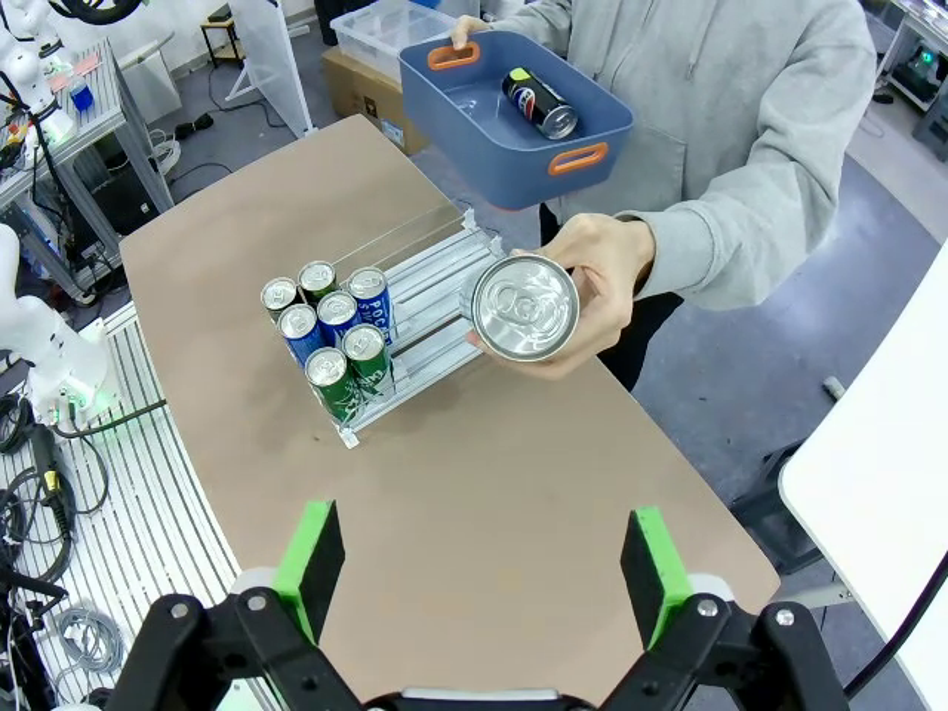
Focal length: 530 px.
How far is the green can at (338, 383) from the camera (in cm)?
64.9
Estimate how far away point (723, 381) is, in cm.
175.8
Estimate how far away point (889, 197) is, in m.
2.26
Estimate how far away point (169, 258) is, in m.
0.89
